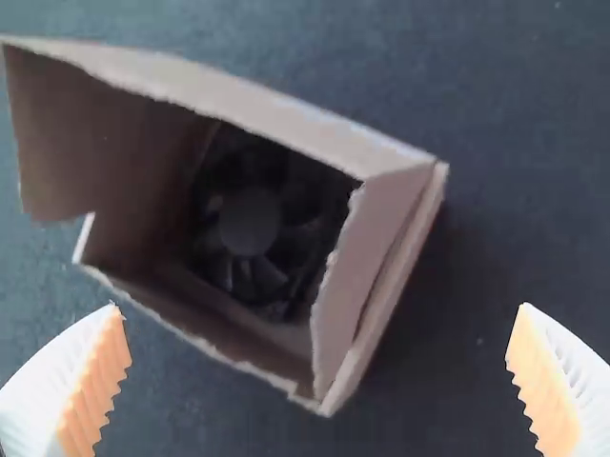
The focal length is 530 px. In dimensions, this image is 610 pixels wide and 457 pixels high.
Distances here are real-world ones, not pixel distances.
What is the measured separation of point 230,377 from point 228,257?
0.083 m

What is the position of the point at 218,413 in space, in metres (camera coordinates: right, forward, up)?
(-0.064, 0.340, -0.120)

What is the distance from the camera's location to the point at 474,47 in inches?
12.43

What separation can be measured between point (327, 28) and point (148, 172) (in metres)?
0.157

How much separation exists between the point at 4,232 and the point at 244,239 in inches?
10.04

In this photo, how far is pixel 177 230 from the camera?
34.7 centimetres

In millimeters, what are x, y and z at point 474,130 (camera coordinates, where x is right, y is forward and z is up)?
(103, 315, 70)

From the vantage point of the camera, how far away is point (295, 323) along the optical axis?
32.8cm

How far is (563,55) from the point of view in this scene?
301 millimetres

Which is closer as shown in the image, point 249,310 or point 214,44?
point 249,310

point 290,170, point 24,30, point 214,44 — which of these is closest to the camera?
point 290,170

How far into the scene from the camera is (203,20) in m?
0.364

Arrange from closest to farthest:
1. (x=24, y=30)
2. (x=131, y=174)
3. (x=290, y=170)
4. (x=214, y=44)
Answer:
(x=131, y=174)
(x=290, y=170)
(x=214, y=44)
(x=24, y=30)

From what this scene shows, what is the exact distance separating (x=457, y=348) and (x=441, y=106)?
15.5 cm

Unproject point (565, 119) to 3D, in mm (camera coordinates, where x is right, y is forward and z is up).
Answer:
(168, 301, 80)

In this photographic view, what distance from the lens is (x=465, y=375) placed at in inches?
12.14

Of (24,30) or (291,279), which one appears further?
(24,30)

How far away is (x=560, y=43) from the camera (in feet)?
0.990

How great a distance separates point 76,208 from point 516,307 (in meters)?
0.264

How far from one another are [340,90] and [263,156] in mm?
69

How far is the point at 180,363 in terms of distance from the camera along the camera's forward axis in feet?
1.147

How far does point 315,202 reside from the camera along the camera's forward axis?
1.041 feet

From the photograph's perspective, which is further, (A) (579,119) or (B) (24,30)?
(B) (24,30)
